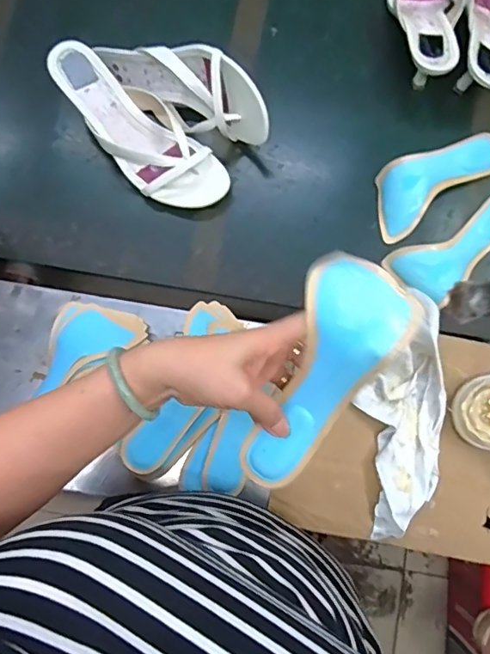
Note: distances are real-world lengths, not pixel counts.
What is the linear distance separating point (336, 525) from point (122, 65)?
2.060 ft

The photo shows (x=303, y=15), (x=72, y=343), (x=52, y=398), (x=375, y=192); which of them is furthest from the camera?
(x=303, y=15)

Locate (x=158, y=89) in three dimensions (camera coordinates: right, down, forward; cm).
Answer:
(-10.8, -30.2, 68.3)

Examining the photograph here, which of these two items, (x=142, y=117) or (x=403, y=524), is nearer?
(x=403, y=524)

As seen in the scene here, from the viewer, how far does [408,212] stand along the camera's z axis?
623 millimetres

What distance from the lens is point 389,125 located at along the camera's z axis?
692mm

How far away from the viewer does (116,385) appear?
35.7cm

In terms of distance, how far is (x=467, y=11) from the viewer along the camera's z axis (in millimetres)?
650

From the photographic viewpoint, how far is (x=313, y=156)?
68.2 cm

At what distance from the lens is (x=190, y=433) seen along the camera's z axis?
0.58 m

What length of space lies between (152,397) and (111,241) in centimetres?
34.2

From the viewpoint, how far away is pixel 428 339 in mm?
542

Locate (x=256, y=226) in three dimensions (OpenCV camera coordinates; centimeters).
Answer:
(1.7, -12.7, 65.9)

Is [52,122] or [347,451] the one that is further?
[52,122]

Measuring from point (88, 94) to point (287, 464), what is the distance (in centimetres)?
52.4

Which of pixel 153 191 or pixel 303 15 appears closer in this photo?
pixel 153 191

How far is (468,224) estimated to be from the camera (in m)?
0.62

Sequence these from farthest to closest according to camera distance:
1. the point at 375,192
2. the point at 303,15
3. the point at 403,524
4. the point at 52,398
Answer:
the point at 303,15 → the point at 375,192 → the point at 403,524 → the point at 52,398

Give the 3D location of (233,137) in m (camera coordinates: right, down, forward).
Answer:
(-0.013, -0.245, 0.681)

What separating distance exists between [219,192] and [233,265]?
9.8 centimetres

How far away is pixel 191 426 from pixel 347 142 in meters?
0.43

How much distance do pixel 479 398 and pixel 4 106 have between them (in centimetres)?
72.0

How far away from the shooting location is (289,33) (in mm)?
738
